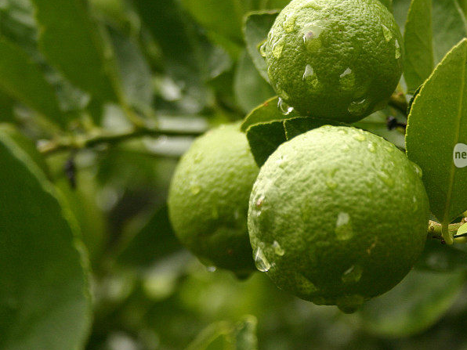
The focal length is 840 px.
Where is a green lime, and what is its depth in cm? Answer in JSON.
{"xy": [338, 217], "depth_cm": 21.4}
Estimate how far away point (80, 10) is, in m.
0.356
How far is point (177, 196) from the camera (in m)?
0.286
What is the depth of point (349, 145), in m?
0.225
